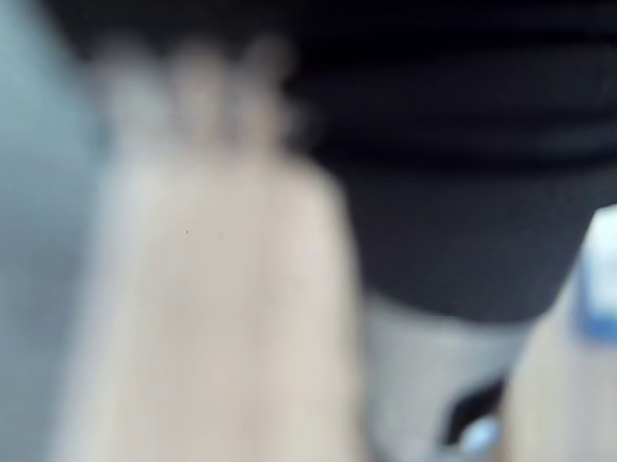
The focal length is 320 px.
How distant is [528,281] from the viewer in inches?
2.84

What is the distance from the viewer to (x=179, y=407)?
12.1cm

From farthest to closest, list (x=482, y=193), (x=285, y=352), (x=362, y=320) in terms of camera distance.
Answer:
(x=285, y=352)
(x=362, y=320)
(x=482, y=193)

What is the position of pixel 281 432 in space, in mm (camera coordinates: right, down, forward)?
(-10, 76, 120)

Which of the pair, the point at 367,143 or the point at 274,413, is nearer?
the point at 367,143

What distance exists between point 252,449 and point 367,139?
0.117 meters

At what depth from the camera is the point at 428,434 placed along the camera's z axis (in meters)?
0.098

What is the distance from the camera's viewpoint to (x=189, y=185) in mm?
133

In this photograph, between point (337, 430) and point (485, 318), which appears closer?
point (485, 318)

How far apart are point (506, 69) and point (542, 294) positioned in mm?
52

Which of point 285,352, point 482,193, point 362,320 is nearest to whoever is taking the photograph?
point 482,193

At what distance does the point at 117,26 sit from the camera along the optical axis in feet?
0.290

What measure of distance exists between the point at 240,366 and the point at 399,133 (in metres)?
0.104

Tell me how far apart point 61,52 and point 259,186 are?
2.80 inches

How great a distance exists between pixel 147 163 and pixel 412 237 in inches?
4.08

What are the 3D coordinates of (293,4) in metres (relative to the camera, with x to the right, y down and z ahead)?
(-0.003, -0.043, 0.063)

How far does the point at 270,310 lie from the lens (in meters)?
0.126

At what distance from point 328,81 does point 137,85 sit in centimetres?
7.1

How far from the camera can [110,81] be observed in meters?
0.103

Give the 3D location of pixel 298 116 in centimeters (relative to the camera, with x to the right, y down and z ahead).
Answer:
(-0.3, -3.0, 8.6)

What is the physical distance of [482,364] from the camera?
0.270 feet

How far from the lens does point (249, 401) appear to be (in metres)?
0.120

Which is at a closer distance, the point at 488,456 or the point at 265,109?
the point at 265,109
